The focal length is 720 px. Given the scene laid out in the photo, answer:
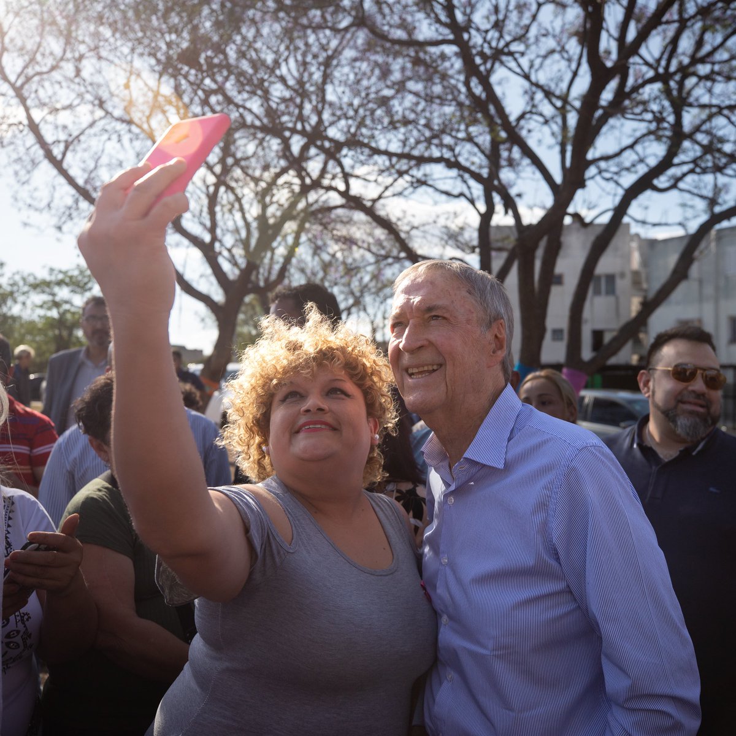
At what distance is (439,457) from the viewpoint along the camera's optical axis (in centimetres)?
238

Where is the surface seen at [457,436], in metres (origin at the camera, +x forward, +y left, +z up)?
(2.29, -0.29, -0.22)

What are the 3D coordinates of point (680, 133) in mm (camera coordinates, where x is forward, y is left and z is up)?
(8188, -3569, 2679)

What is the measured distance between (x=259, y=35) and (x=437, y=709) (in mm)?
8706

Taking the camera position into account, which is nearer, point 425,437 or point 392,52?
point 425,437

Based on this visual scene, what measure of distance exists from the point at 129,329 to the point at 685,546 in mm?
2849

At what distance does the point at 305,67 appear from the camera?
9.76 m

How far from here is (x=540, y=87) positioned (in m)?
8.45

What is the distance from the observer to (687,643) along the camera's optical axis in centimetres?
182

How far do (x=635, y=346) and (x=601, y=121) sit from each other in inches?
1304

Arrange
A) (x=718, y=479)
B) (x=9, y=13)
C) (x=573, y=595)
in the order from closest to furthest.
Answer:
(x=573, y=595) → (x=718, y=479) → (x=9, y=13)

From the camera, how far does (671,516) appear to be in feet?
10.9

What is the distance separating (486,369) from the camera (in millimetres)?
2271

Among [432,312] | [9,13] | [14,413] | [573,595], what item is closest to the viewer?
[573,595]

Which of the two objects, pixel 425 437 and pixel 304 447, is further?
pixel 425 437

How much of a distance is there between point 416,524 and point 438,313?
0.88 m

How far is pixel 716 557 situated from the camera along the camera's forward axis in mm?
3148

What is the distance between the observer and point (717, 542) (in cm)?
317

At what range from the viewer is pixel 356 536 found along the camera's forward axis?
213cm

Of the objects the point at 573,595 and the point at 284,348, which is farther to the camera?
the point at 284,348

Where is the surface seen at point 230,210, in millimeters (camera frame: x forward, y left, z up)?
(11961, 2297, 2625)

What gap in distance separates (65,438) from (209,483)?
0.80 m

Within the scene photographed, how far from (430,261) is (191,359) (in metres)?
35.1
